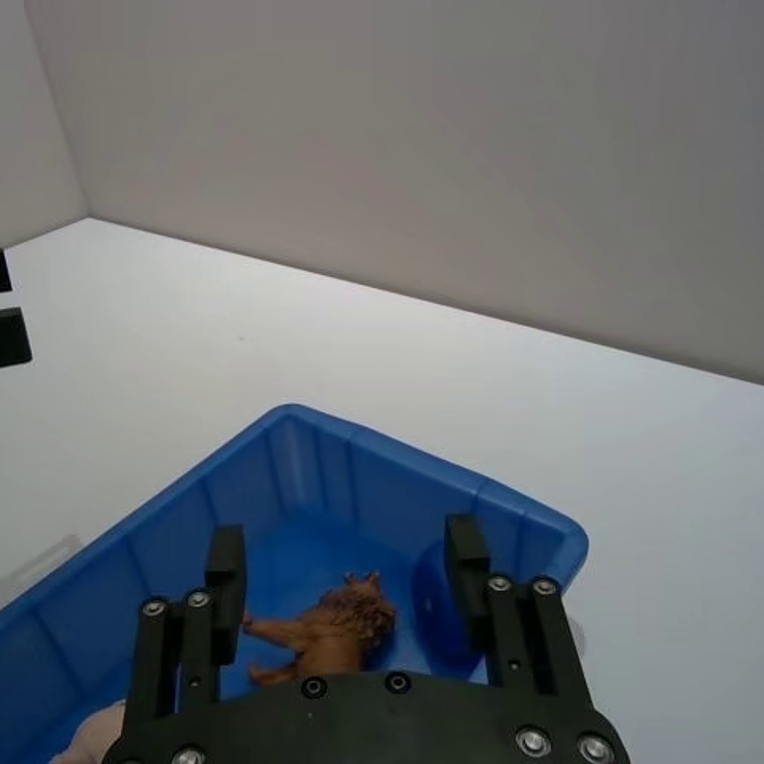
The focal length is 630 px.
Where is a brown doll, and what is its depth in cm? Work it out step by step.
Pixel: (331, 637)
Opposite edges: (260, 637), (395, 615)
Size in the image = √((395 - 260)² + (637 - 615)²) = 137 px
Actual size ≈ 6.1 cm
Depth = focal length · actual size / size in the image = 630 · 6.1 / 137 = 28.1 cm
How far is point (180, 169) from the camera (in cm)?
73.5
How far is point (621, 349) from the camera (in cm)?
50.3
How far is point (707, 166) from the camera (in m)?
0.402
